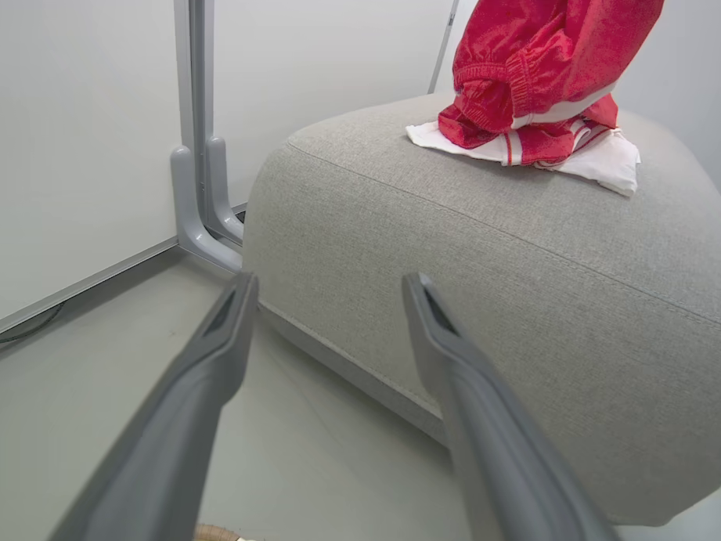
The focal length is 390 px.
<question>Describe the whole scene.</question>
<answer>A two-pronged grey gripper reaches toward a rounded, grey upholstered seat standing on a smooth grey floor. Crumpled red and white fabric lies on top of the seat. Behind it are white panels and grey posts with curved feet, and a dark cable runs along the floor at the left.</answer>
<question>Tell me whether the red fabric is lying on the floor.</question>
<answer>No, it is on top of the grey upholstered seat.</answer>
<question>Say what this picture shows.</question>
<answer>The picture shows a gripper's two grey fingers in front of a grey upholstered seat with red and white clothing on top.</answer>
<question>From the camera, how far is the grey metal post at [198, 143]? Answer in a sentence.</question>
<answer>The grey metal post at [198, 143] has a depth from the camera of 64.6 centimetres.</answer>
